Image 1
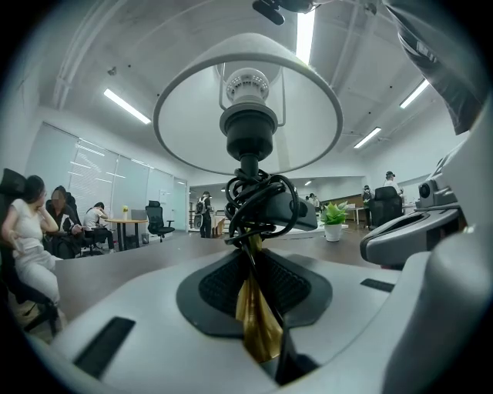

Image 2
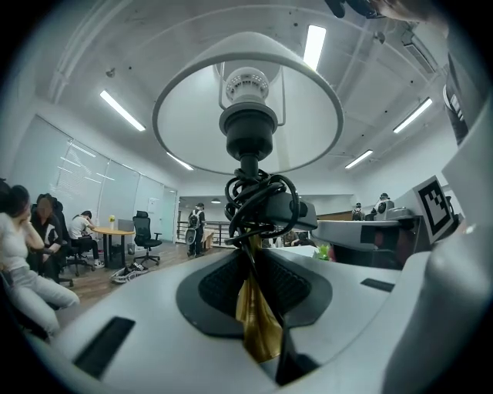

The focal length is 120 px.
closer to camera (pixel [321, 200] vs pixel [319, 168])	pixel [319, 168]
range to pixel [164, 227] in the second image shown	13 feet
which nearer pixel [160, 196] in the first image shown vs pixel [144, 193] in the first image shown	pixel [144, 193] in the first image shown
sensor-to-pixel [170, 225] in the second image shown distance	13 feet
